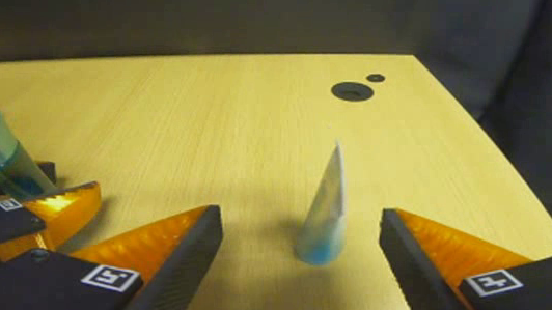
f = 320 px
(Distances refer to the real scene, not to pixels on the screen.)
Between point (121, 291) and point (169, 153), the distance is 22.5 cm.
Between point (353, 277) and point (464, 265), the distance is 11.8 cm.
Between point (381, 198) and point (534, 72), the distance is 54.2 cm.
